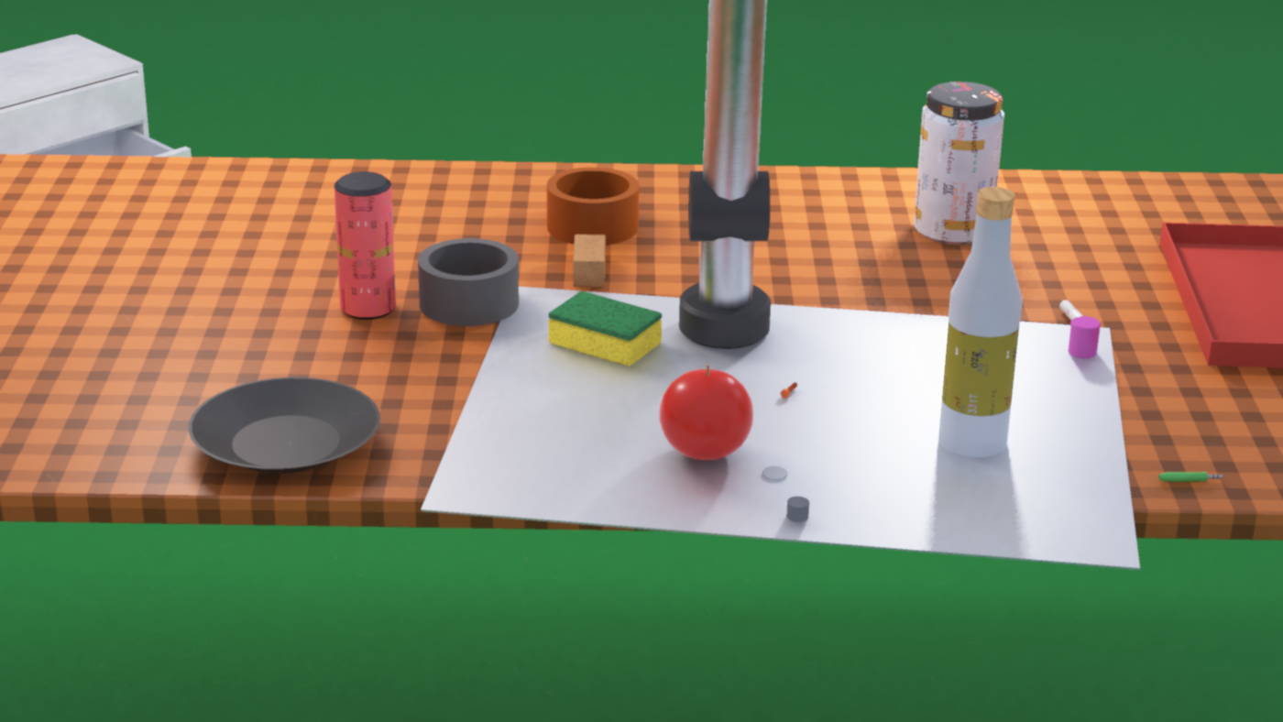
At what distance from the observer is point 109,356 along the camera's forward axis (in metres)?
2.053

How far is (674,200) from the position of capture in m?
2.398

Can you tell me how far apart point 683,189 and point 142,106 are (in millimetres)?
1273

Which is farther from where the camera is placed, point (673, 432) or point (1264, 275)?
point (1264, 275)

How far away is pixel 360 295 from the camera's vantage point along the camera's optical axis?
2.113 m

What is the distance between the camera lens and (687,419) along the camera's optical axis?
185.6cm

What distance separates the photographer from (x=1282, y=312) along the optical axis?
216.8 cm

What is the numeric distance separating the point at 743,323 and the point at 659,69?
8.696ft

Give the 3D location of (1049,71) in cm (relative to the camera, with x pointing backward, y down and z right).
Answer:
(-468.0, -60.5, 85.4)

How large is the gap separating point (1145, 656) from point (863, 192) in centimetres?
76.5

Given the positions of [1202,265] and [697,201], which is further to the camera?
[1202,265]

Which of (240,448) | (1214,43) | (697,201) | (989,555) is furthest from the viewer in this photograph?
(1214,43)

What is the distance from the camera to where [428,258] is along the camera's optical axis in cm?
213.6

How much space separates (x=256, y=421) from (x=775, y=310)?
52.3 centimetres

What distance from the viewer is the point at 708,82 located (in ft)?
6.499

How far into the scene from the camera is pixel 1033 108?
14.720 feet

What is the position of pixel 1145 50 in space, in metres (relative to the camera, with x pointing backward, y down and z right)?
(-4.808, -0.667, 1.085)
